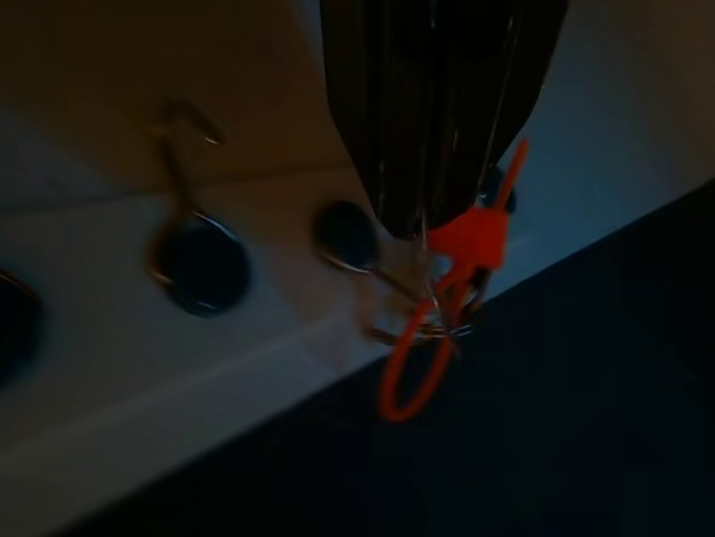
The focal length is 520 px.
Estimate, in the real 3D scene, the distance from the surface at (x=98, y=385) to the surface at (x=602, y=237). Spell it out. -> ten inches
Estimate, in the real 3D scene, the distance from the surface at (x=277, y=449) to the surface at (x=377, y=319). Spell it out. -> two inches
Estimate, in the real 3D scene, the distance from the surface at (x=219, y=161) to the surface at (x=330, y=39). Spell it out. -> two inches
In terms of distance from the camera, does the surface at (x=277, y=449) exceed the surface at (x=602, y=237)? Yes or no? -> no
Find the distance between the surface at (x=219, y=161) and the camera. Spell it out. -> five inches
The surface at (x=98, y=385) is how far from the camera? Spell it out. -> four inches
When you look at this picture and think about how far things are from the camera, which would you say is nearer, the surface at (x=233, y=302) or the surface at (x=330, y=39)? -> the surface at (x=330, y=39)
